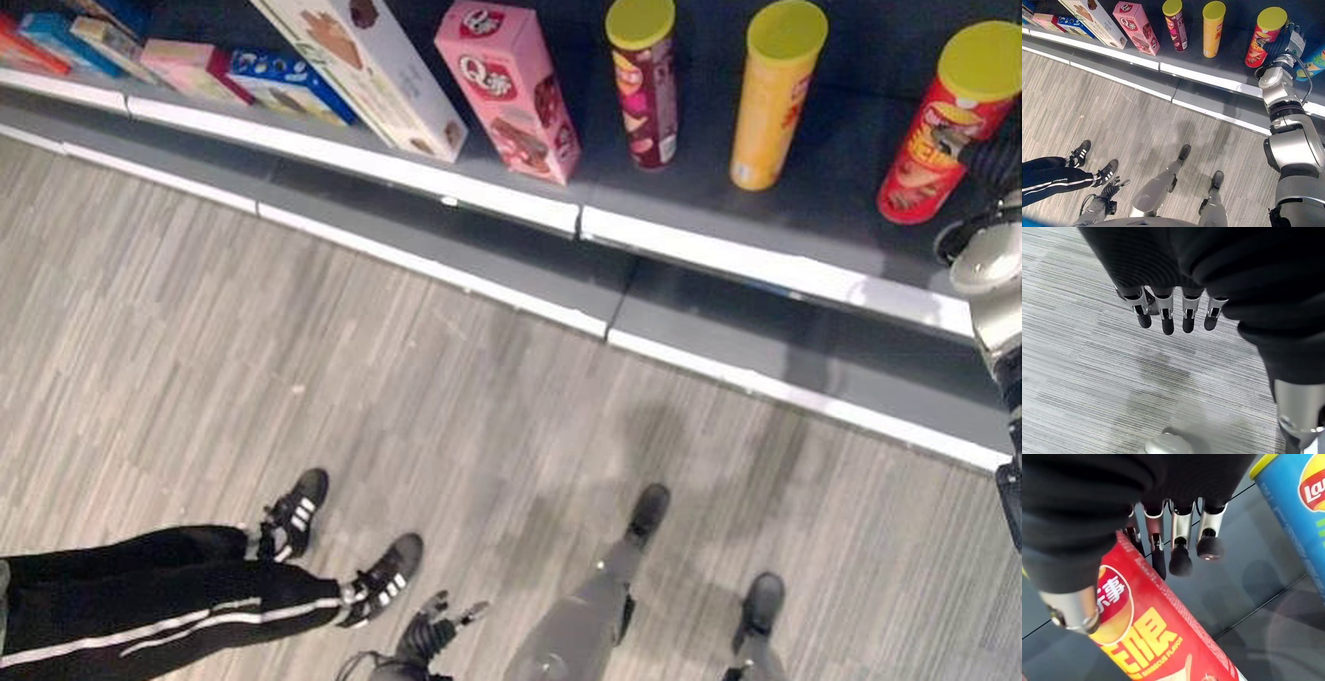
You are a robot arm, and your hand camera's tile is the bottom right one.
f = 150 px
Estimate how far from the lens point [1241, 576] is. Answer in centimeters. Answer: It's about 32.0 centimeters away.
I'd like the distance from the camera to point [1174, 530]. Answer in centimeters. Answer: Estimated at 13.4 centimeters.
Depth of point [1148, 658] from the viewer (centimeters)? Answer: I'd estimate 9.9 centimeters.
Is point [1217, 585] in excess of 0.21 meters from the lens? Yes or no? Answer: Yes
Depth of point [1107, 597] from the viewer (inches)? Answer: It's 3.8 inches away.
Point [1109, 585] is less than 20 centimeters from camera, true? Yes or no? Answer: Yes
